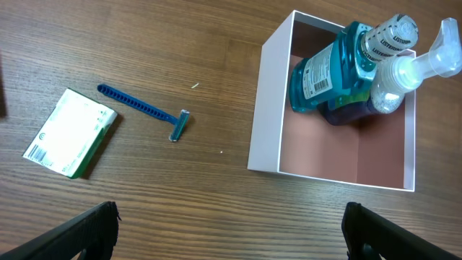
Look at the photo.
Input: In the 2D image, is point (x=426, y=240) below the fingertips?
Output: Yes.
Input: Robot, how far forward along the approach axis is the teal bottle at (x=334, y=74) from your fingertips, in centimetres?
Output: 18.9 cm.
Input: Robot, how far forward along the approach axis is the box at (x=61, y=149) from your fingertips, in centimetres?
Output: 14.5 cm.
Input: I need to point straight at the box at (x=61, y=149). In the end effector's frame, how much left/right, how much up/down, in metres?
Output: 0.182 m left; 0.056 m down.
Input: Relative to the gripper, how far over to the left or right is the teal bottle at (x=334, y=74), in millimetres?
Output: 115 mm right.
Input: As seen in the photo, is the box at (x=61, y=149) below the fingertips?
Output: No.
